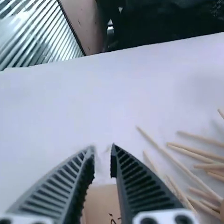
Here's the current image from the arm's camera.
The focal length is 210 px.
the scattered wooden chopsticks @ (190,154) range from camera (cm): 27.2
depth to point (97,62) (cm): 42.2
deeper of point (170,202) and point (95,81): point (95,81)
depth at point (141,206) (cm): 8.6
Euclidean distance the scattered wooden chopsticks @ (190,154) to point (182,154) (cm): 0.9
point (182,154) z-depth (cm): 27.6
